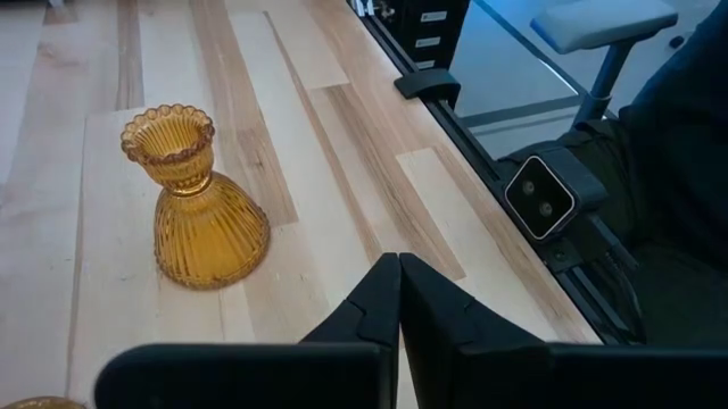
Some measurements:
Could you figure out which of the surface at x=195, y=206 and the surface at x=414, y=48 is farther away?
The surface at x=414, y=48, it's more distant.
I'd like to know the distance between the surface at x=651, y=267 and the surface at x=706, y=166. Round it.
15 centimetres or so.
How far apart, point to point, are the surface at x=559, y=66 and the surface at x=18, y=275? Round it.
The distance is about 244 centimetres.
